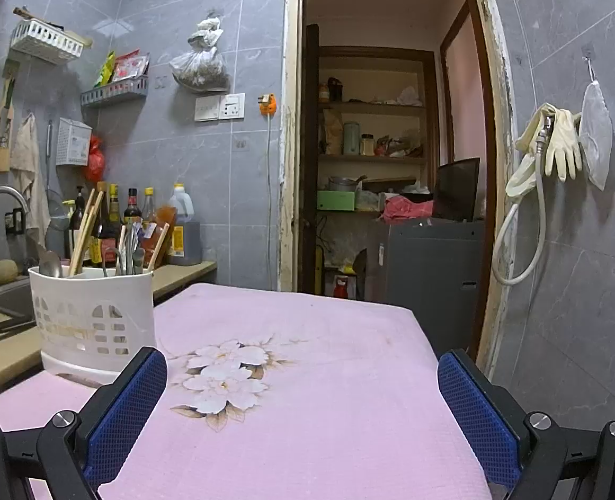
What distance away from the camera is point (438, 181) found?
1731mm

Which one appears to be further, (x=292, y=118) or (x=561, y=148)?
(x=292, y=118)

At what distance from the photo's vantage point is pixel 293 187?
3.249ft

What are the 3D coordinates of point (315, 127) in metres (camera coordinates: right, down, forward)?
(0.057, -0.783, 1.983)

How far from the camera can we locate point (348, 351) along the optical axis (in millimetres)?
425

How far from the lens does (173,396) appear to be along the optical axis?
29.4 centimetres

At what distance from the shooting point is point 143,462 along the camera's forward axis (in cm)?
19.4

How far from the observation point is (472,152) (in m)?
1.52

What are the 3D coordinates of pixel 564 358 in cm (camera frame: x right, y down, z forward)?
(71.3, 29.4, 65.5)

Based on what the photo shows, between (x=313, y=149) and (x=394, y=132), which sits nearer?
(x=313, y=149)

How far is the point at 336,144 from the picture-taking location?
7.170ft

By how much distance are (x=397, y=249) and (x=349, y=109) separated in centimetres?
130.3

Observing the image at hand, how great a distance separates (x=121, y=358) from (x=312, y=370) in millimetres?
223

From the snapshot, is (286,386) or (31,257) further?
(31,257)

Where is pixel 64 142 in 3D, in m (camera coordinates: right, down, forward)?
(-0.798, -0.360, 0.813)

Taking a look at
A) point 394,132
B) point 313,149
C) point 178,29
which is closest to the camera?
point 178,29

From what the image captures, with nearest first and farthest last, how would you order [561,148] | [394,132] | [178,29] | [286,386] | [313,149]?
[286,386] → [561,148] → [178,29] → [313,149] → [394,132]

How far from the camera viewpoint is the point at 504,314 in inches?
36.67

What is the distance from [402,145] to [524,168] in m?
1.45

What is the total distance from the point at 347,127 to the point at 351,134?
0.191 ft

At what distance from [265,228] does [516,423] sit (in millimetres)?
965

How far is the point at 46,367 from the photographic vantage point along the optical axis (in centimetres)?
29.2

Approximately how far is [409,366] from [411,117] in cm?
215.7
